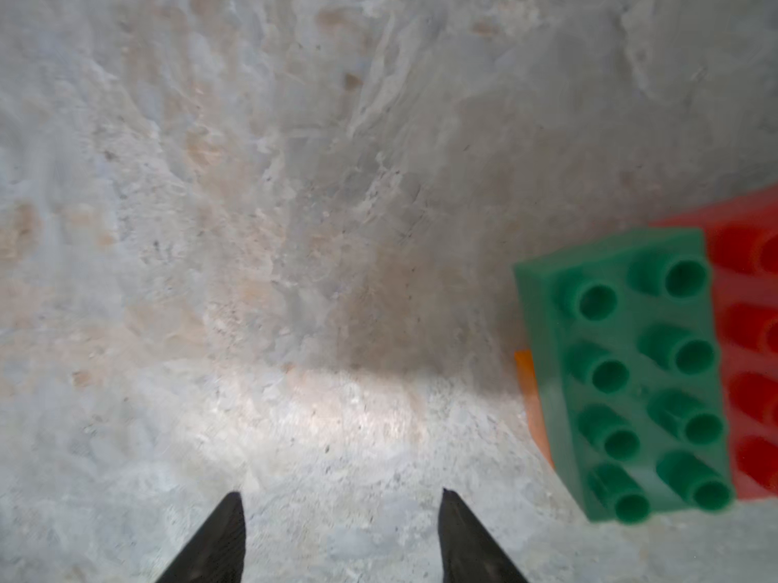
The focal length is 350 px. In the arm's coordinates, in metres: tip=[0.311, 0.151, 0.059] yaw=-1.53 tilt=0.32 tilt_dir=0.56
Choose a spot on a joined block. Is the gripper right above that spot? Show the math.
Joined block: pixel (627, 371)
Going straight down, the gripper lands at: (358, 424)
Error right in the picture ≈ 0.065 m
Error up in the picture ≈ 0.040 m
Picture right, in the arm's axes = (cos(yaw), sin(yaw)) = (cos(-1.53), sin(-1.53)) = (0.041, -0.999)
Picture up, in the arm's axes = (-sin(yaw), cos(yaw)) = (0.999, 0.041)
Move = error right × picture right + error up × picture up = 0.065 × (0.041, -0.999) + 0.040 × (0.999, 0.041) = (0.043, -0.063) m
New position = tip + move = (0.311, 0.151) + (0.043, -0.063) = (0.354, 0.088) m
Distance to move = √(0.043² + (-0.063)²) = 0.076 m
Lined up (within 0.02 m)? 0.076 ≥ 0.02, so no
